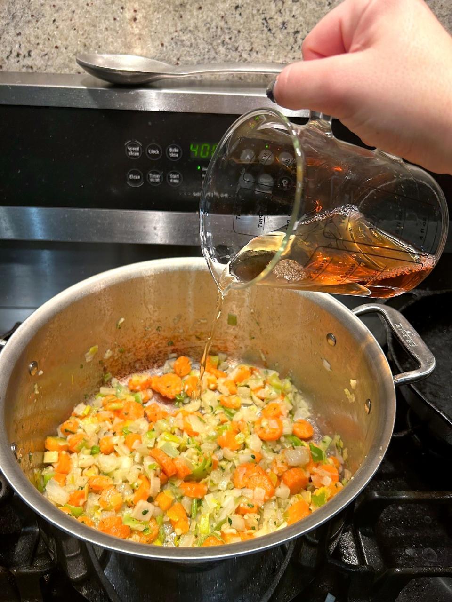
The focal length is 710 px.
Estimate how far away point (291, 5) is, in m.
0.571
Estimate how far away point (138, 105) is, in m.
0.564
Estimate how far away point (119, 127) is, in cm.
57.3
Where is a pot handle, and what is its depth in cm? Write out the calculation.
Position in the image: (405, 341)
Edge pixels: (376, 303), (427, 376)
Size in the image = √((427 - 376)² + (376 - 303)²) = 89 px
Physical size ≈ 6.5 cm
Depth = focal length × physical size / size in the image = 710 × 6.5 / 89 = 51.9 cm
